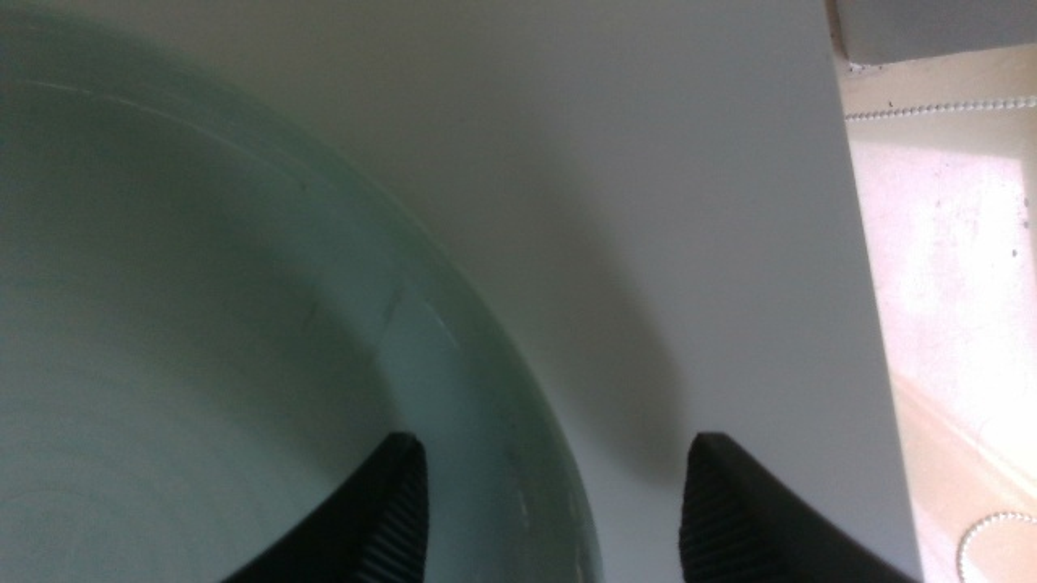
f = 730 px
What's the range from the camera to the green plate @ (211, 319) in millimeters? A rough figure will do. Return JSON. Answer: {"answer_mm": 121}
